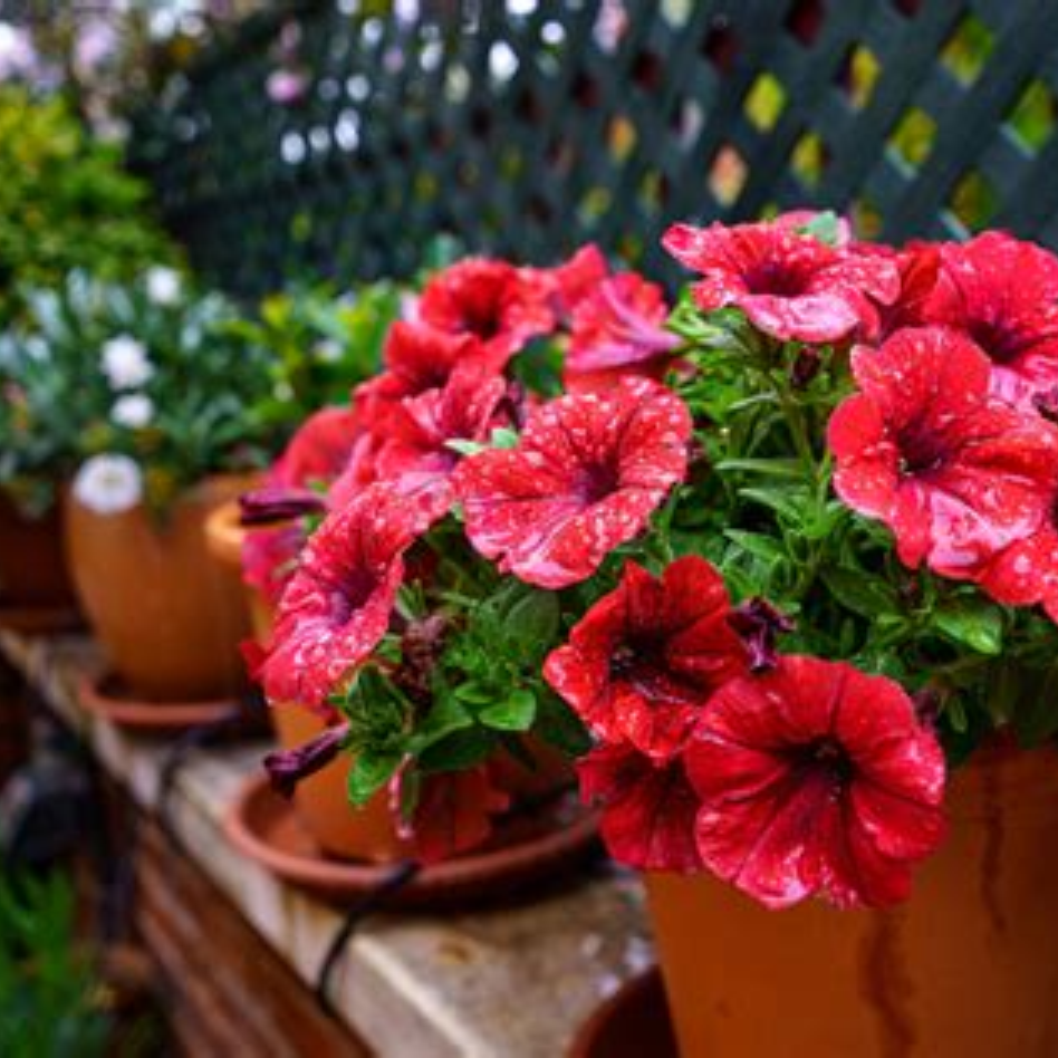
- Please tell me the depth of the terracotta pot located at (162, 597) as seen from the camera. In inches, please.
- ~63.5 inches
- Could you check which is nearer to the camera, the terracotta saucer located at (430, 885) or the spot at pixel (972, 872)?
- The spot at pixel (972, 872)
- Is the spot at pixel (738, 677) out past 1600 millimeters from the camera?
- No
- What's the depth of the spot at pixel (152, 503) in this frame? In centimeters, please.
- ~159.6 centimeters
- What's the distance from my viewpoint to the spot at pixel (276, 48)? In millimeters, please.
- ~2094 millimeters
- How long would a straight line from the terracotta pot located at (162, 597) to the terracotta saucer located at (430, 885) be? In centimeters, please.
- ~44.8 centimeters
